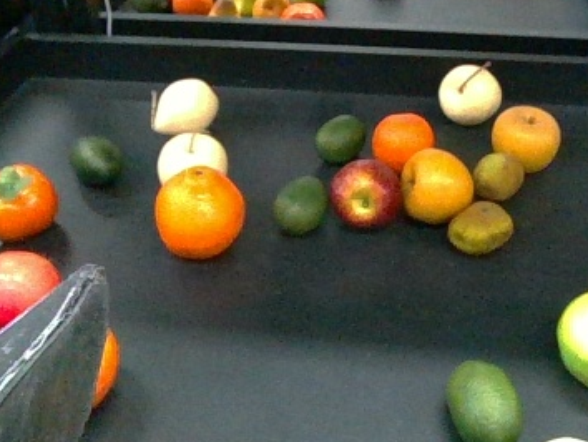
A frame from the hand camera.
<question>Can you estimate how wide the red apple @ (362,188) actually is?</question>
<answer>I'd estimate 8.3 centimetres.</answer>
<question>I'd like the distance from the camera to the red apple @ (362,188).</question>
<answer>75.9 centimetres or so.</answer>
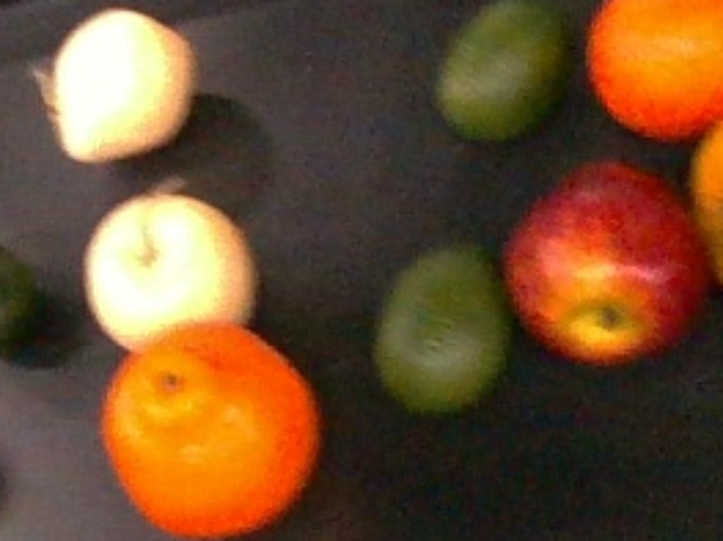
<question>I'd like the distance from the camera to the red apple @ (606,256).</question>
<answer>44.0 centimetres or so.</answer>
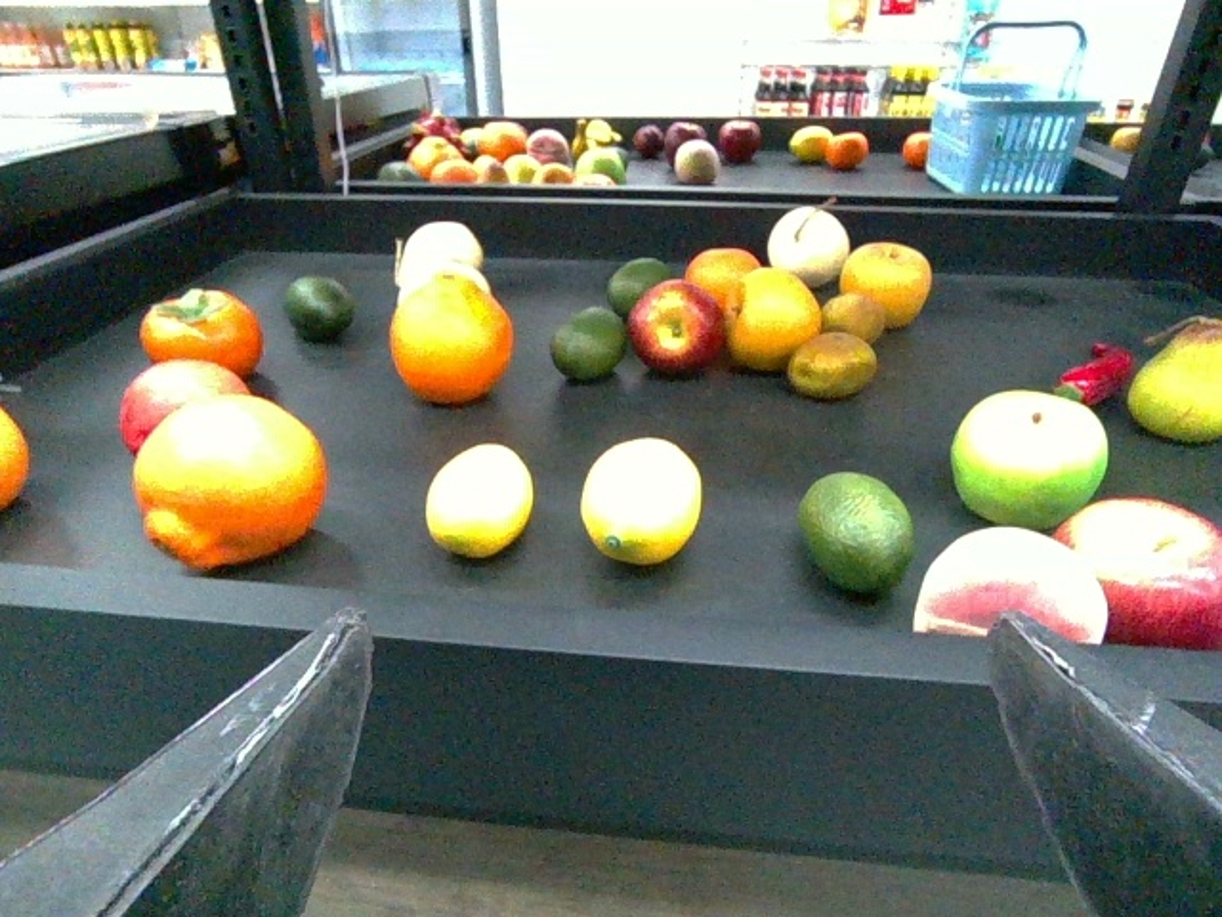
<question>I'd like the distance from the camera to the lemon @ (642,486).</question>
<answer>40.8 centimetres or so.</answer>
